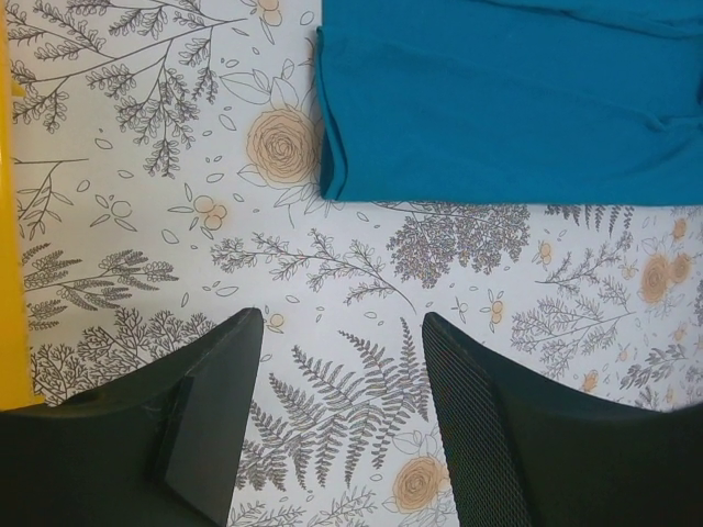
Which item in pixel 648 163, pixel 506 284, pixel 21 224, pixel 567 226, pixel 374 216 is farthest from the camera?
pixel 648 163

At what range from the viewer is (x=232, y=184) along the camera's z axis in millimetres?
216

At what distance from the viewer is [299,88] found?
0.23 meters

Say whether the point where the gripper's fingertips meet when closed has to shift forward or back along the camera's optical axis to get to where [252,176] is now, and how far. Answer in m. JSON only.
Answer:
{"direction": "forward", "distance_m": 0.071}

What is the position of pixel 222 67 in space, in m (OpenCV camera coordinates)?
(-0.058, -0.097, 0.208)

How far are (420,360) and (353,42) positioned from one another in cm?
19.4

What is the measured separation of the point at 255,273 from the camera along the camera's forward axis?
0.23 meters

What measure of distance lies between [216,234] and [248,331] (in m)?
0.10

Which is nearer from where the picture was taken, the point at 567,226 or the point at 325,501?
the point at 325,501

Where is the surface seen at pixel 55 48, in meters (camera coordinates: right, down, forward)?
(-0.120, -0.092, 0.178)

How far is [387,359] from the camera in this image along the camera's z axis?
0.27 m

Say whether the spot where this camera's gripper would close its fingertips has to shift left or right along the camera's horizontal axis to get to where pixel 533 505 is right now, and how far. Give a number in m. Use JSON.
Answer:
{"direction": "right", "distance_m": 0.031}

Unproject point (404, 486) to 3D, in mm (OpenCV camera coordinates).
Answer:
(42, 148, 288)

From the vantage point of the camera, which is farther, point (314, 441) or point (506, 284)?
point (506, 284)

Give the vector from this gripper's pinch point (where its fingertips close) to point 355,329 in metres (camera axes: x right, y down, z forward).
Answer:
(0.009, 0.019, 0.108)

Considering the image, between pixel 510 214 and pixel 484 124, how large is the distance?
0.07 meters

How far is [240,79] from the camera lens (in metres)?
0.21

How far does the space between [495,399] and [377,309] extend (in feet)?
0.61

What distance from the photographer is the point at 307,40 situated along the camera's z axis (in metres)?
0.22

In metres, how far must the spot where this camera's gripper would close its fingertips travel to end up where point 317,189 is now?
0.11

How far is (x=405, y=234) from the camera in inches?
10.43

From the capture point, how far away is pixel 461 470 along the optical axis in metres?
0.10

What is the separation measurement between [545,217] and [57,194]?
304mm

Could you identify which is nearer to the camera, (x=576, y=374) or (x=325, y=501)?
(x=325, y=501)

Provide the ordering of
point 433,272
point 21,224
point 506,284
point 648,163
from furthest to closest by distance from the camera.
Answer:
point 648,163
point 506,284
point 433,272
point 21,224

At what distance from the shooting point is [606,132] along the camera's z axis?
0.33m

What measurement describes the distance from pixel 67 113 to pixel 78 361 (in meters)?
0.11
